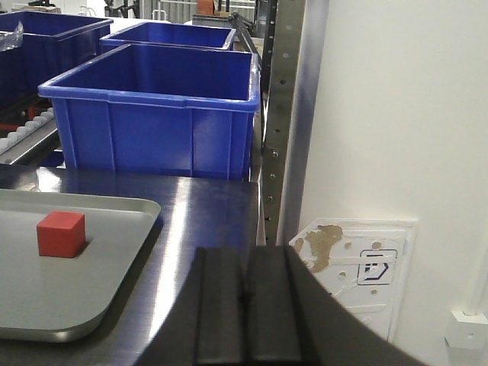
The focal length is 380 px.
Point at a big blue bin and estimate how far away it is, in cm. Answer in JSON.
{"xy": [160, 110], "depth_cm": 60.1}
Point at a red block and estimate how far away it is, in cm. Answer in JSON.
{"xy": [62, 229], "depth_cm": 37.2}
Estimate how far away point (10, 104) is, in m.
0.966
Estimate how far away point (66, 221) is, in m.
0.384
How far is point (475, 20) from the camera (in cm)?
74.2
